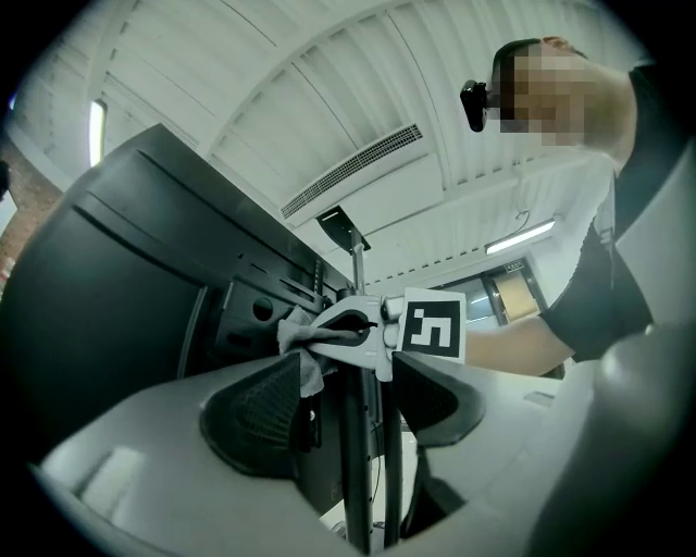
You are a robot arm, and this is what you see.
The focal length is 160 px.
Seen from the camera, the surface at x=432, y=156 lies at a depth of 101.6 cm.
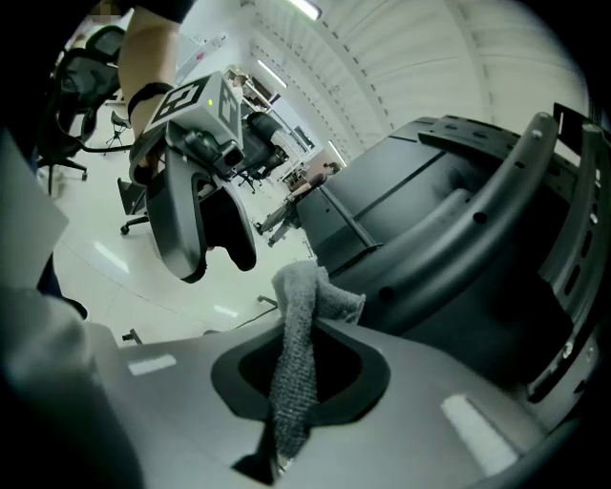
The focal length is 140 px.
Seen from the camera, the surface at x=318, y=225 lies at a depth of 35.7 cm.
